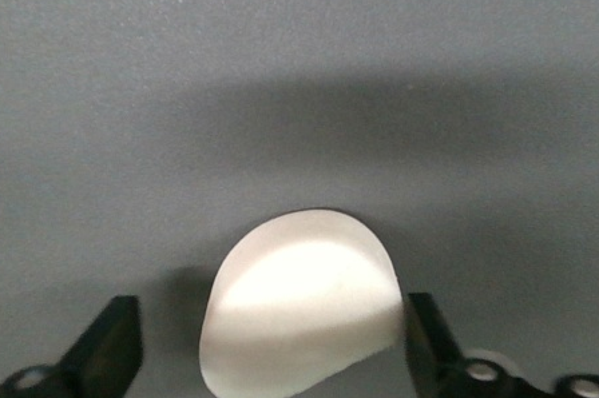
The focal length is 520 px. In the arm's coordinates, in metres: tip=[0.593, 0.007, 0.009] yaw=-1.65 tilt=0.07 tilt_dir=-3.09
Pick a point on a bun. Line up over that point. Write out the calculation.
Bun: at (297, 307)
Going straight down, the gripper lands at: (275, 333)
Offset right in the picture ~ 0.007 m
Offset up in the picture ~ 0.020 m
Picture right, in the arm's axes = (cos(yaw), sin(yaw)) = (cos(-1.65), sin(-1.65)) = (-0.079, -0.997)
Picture up, in the arm's axes = (-sin(yaw), cos(yaw)) = (0.997, -0.079)
Move = offset right * picture right + offset up * picture up = 0.007 * (-0.079, -0.997) + 0.020 * (0.997, -0.079) = (0.019, -0.009) m
Target = tip + move = (0.593, 0.007) + (0.019, -0.009) = (0.612, -0.002) m
Distance to move = sqrt(0.019**2 + (-0.009)**2) = 0.021 m
Lined up before the move (within 0.02 m)? 0.021 >= 0.02, so no
